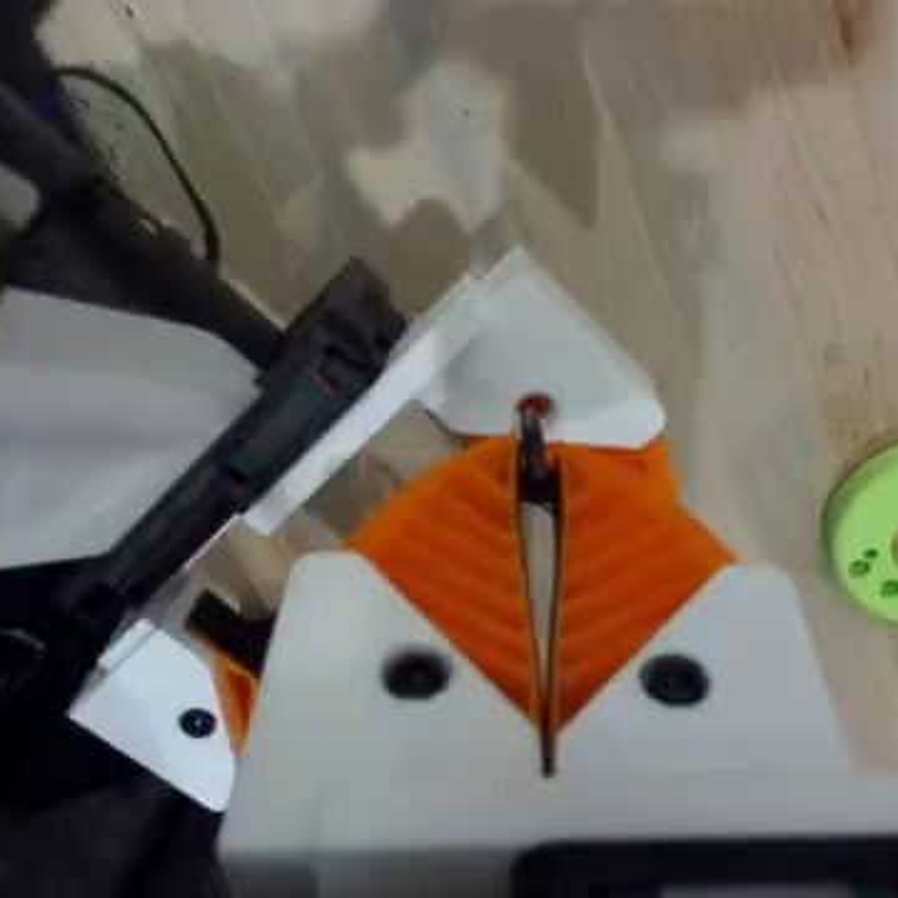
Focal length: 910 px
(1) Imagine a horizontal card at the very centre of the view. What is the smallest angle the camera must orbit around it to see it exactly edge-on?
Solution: Approximately 65°.
